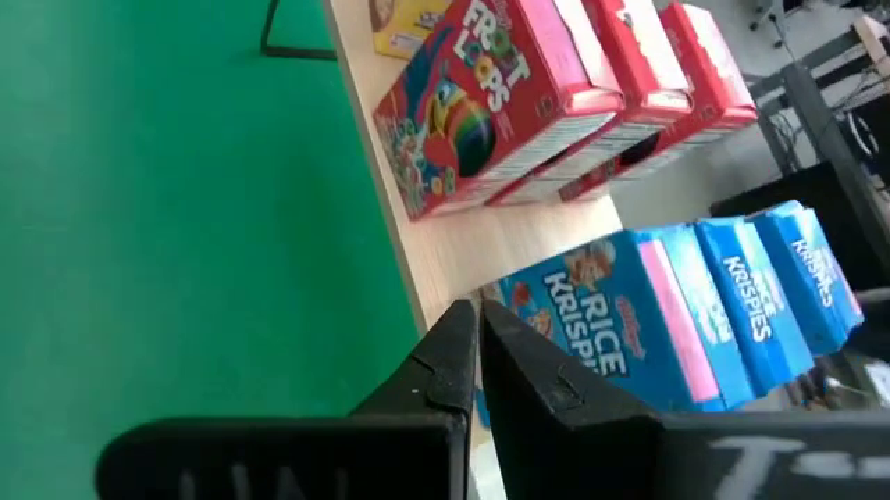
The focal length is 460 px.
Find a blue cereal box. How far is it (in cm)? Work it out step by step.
Location: (776, 356)
Edge pixels: (725, 218), (786, 383)
Size in pixels = √((786 − 725)² + (383 − 218)²) = 176 px
True size ≈ 6.7 cm
Depth = focal length × true size / size in pixels = 460 × 6.7 / 176 = 17.5 cm
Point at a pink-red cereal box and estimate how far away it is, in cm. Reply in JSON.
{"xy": [725, 113], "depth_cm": 23.7}
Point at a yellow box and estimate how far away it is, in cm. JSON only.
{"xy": [399, 32], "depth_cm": 26.9}
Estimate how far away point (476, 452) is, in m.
0.23
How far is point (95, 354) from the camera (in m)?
0.28
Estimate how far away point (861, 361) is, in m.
2.34
